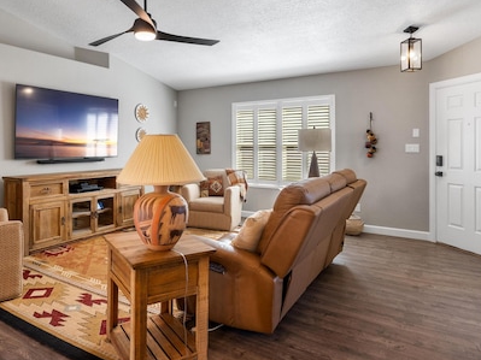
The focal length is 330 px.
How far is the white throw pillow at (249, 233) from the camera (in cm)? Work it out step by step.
Edges: (261, 209), (245, 251)
Physical size ≈ 28.7 cm
Apparent size = √((261 - 245)² + (251 - 209)²) = 45 px
Distance from the camera = focal length × physical size / apparent size = 330 × 28.7 / 45 = 210.5 cm
